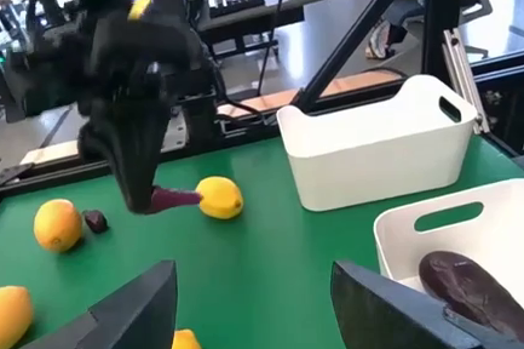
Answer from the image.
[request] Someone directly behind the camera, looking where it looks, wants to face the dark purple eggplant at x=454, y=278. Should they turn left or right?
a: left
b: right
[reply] b
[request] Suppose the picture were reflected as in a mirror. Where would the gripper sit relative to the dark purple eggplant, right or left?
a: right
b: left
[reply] a
